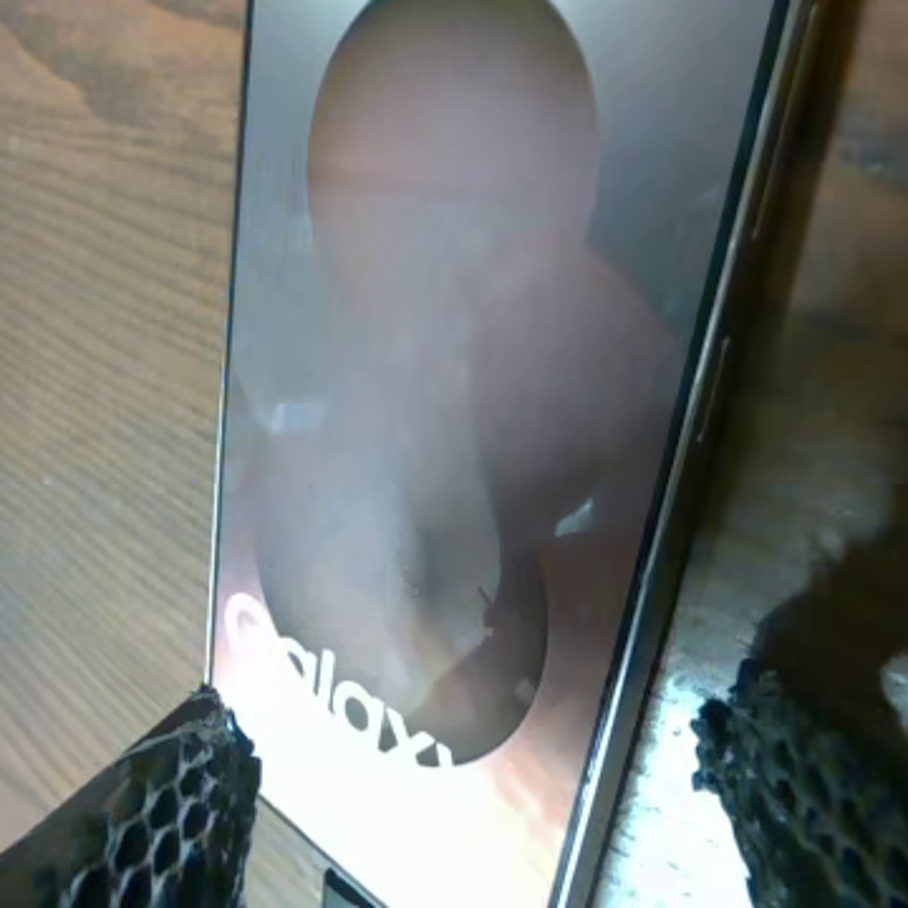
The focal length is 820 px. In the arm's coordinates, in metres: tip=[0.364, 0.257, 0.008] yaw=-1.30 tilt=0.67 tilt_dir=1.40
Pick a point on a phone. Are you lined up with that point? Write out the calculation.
Phone: pixel (510, 213)
Going straight down, the gripper lands at: (518, 712)
Error right in the image ~ 0.000 m
Error up in the image ~ 0.061 m
Image right, in the arm's axes = (cos(yaw), sin(yaw)) = (cos(-1.30), sin(-1.30)) = (0.267, -0.964)
Image up, in the arm's axes = (-sin(yaw), cos(yaw)) = (0.964, 0.267)
Move = error right * image right + error up * image up = 0.000 * (0.267, -0.964) + 0.061 * (0.964, 0.267) = (0.059, 0.016) m
Goal = tip + move = (0.364, 0.257) + (0.059, 0.016) = (0.423, 0.273) m
Length of the move = sqrt(0.059**2 + 0.016**2) = 0.061 m
Lined up (within 0.02 m)? 0.061 >= 0.02, so no
